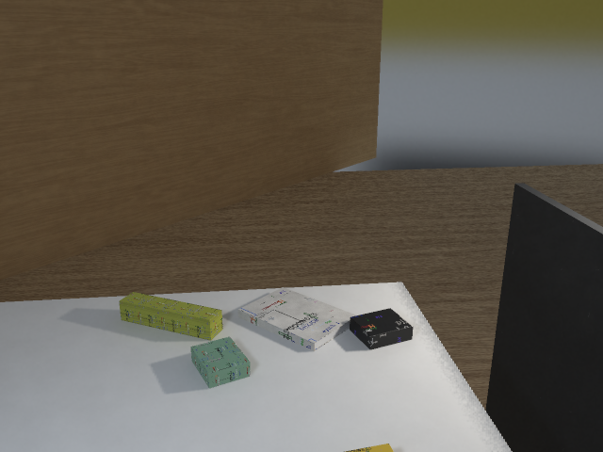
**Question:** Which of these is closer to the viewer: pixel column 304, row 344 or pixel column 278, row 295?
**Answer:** Pixel column 304, row 344.

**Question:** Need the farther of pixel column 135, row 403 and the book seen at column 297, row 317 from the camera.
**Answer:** The book seen at column 297, row 317.

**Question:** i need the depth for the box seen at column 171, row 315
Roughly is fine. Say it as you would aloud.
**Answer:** Forty inches.

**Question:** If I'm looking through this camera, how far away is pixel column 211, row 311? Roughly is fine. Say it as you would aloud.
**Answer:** Forty inches.

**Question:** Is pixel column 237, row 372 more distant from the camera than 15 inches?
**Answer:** Yes.

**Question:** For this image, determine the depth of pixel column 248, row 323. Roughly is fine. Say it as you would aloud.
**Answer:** Forty-two inches.

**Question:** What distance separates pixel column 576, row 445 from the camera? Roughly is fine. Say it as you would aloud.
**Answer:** Forty inches.

